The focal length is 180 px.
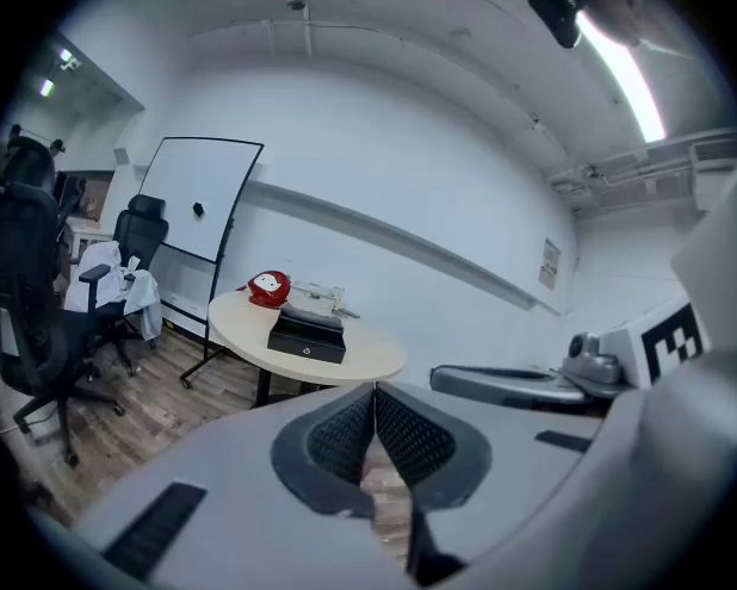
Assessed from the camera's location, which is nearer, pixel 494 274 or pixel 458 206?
pixel 458 206

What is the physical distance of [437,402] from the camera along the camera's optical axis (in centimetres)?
7.8

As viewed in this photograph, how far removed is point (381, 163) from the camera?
1.187 m

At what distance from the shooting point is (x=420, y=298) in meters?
1.499

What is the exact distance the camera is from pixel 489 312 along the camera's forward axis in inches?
64.55

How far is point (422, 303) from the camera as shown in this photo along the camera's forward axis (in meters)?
1.508

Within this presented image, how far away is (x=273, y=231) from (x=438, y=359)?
1.824 m

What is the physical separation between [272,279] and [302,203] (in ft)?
2.435

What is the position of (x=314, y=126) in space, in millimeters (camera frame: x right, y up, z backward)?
(-434, 1323, -1067)

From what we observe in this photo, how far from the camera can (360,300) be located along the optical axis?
1.427 metres

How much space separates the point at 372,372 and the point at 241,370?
138.4 centimetres

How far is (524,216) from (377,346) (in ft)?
6.657

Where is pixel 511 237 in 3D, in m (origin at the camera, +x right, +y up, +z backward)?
(1.402, 0.559, -1.443)

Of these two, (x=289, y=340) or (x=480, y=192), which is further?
(x=480, y=192)

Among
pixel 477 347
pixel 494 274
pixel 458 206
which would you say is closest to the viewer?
pixel 458 206

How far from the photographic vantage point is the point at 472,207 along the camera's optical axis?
1.344 meters

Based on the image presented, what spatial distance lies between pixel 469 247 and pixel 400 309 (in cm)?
79.7

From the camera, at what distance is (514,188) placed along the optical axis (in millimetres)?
1397

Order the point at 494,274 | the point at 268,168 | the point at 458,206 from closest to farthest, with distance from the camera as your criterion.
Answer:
the point at 268,168
the point at 458,206
the point at 494,274

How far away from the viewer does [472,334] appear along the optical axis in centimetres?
163.5

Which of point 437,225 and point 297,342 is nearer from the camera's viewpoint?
point 297,342

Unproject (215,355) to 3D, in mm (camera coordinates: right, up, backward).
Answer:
(-1379, -556, -1298)

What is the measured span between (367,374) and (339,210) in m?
1.185
